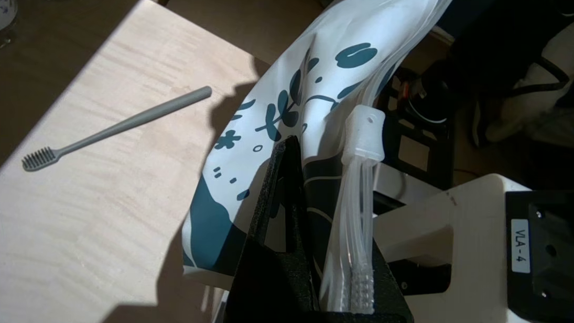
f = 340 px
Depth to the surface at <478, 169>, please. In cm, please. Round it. approximately 161 centimetres
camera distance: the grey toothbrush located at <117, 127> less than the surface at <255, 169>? nope
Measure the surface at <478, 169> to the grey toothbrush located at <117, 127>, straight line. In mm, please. approximately 1670 millimetres
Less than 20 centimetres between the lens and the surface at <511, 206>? nope
